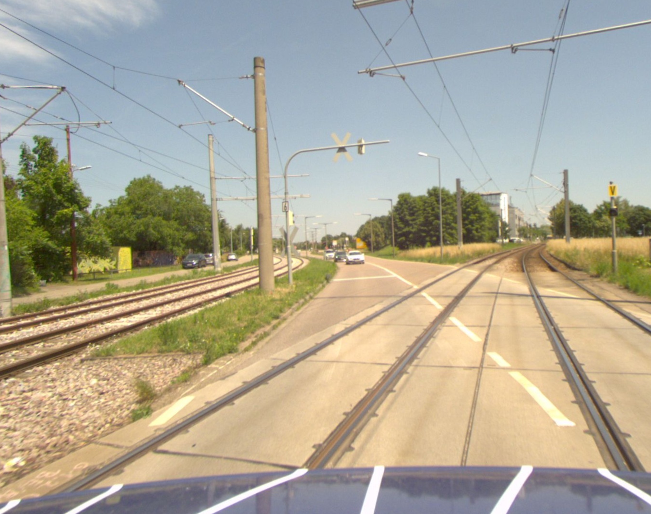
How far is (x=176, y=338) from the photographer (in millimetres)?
7917

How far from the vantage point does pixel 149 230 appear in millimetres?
64898

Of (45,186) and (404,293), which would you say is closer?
(404,293)

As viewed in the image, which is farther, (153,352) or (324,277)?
(324,277)

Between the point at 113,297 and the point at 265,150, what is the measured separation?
10.7 meters

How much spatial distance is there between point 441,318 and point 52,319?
1212cm

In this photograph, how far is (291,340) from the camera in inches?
314

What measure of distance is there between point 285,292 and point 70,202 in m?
20.1

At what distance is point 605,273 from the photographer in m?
14.4

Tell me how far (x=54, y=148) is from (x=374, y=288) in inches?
999

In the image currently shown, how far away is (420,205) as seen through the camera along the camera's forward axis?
246ft

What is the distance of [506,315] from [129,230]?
205ft

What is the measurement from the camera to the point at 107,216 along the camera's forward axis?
67.1m

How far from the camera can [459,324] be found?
934 cm

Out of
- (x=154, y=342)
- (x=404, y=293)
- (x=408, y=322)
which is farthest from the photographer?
(x=404, y=293)

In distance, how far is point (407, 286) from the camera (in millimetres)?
18639

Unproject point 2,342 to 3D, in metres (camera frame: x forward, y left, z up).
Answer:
(11.10, 7.22, -1.93)

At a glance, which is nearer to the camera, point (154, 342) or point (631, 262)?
point (154, 342)

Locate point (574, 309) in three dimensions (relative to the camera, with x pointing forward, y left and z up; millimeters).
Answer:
(10327, -6369, -1344)

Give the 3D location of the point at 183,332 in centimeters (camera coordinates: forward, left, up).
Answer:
(798, 237, -130)

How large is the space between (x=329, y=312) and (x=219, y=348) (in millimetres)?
4112

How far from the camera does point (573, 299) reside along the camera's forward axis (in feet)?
39.9

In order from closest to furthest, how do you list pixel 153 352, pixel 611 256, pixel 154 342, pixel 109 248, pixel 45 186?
1. pixel 153 352
2. pixel 154 342
3. pixel 611 256
4. pixel 45 186
5. pixel 109 248
